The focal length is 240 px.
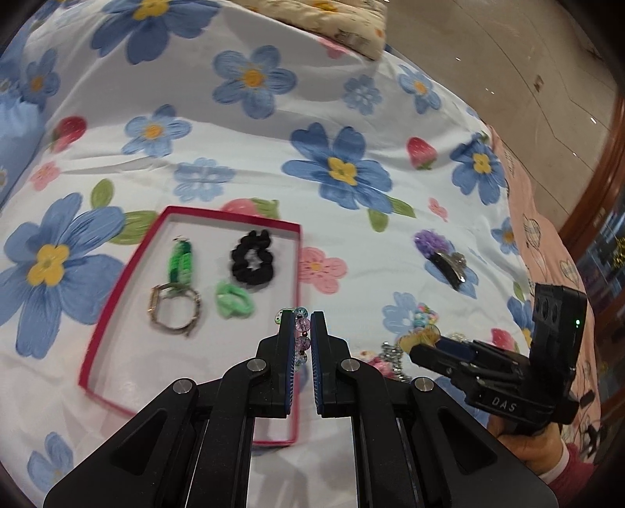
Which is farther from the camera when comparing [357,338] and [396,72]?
[396,72]

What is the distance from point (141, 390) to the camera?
17.2cm

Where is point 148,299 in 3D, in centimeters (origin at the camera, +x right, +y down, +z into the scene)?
(-18.0, 5.0, 24.0)

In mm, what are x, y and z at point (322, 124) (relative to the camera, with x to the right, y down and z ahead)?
(48, -311, 502)

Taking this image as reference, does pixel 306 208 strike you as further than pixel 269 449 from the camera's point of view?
Yes

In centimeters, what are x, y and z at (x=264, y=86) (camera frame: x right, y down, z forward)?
(-7.7, -35.5, 40.9)

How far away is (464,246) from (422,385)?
2.078ft

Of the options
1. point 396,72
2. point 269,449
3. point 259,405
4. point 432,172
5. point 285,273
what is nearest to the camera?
point 259,405

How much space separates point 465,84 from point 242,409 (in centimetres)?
113.7

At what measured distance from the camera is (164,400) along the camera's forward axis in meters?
0.055

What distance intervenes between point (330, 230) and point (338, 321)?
0.164 m

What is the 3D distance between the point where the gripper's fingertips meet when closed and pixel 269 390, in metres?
0.062

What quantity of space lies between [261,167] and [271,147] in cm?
7.1

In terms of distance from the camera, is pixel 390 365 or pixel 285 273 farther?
pixel 285 273

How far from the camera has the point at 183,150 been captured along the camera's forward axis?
1.294 feet

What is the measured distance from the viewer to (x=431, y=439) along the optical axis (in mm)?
42

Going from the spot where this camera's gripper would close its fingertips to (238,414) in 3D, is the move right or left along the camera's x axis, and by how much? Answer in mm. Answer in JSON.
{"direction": "left", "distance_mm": 17}

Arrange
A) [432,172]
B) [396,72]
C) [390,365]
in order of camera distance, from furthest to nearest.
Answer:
[432,172]
[396,72]
[390,365]

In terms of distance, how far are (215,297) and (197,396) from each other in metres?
0.219

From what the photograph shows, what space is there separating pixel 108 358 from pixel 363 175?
0.604 m

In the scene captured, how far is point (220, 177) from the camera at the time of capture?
0.406 metres

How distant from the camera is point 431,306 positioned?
0.349 metres

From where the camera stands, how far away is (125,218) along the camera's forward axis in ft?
0.965

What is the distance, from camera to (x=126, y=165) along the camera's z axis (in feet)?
1.109

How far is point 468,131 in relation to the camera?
589 mm

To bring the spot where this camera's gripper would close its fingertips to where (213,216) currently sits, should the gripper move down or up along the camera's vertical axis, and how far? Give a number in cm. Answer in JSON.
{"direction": "up", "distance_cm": 9.6}

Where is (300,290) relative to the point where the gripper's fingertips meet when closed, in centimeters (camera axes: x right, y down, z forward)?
(0.0, 0.8, 17.9)
